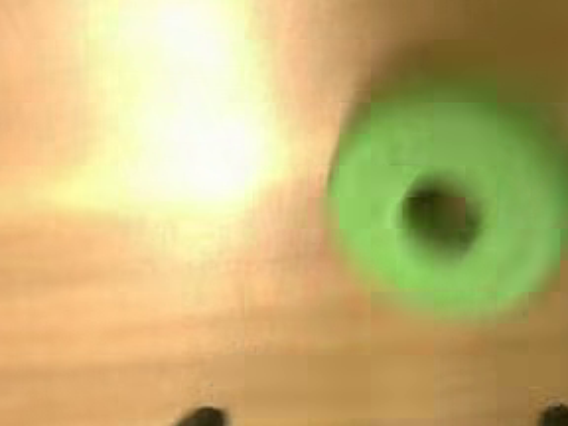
Q: Estimate depth: the surface at (277, 387). (in m) Round it. Return JSON.
A: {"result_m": 0.21}
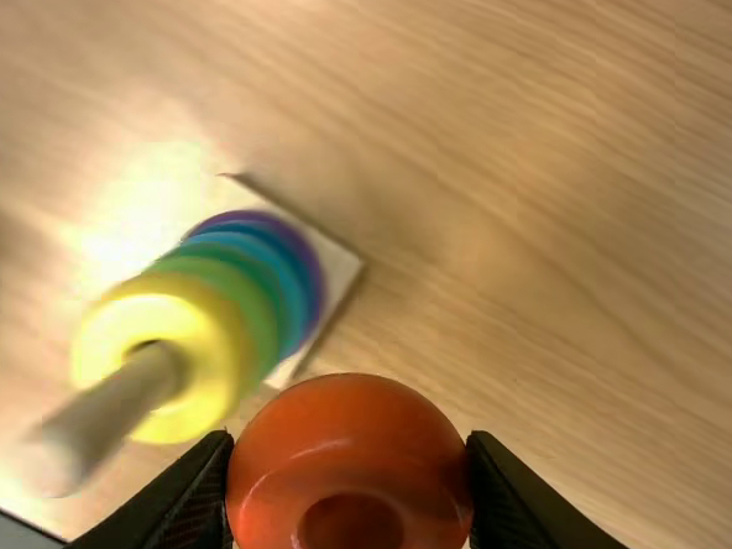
Q: Estimate depth: the surface at (387, 30). (in m) Round it. Return JSON.
A: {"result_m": 0.24}
